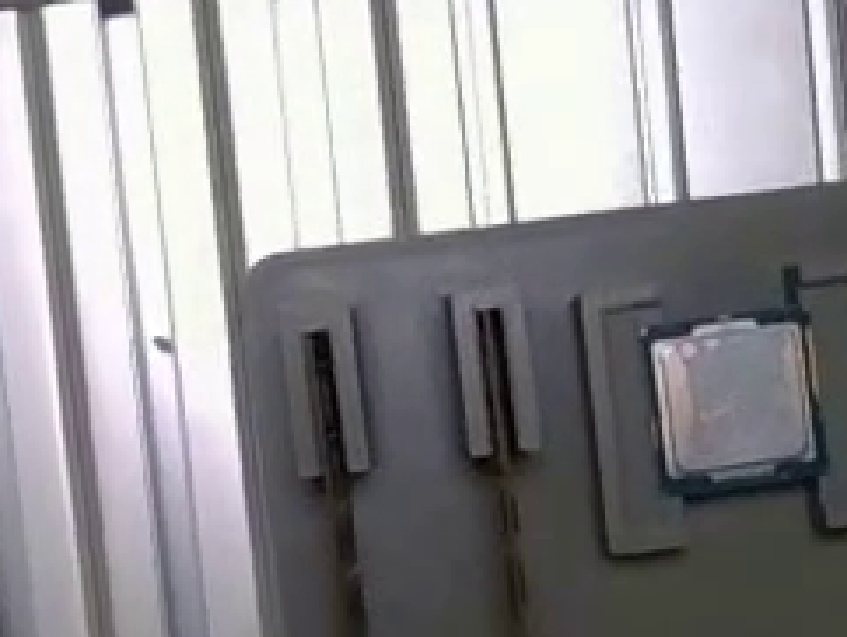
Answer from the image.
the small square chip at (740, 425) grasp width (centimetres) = 3.3
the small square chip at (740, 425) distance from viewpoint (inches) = 11.6
